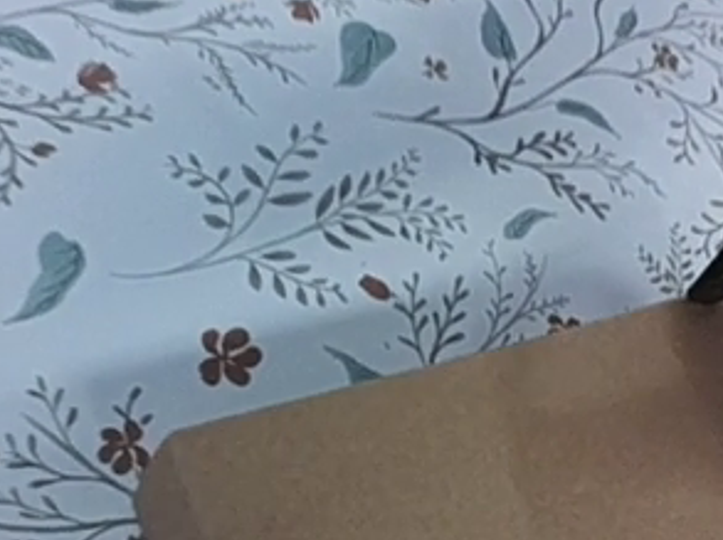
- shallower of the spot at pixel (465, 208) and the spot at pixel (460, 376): spot at pixel (460, 376)
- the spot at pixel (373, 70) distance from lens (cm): 27.5
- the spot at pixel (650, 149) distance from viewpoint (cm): 31.0
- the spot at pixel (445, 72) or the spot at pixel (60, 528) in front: spot at pixel (60, 528)
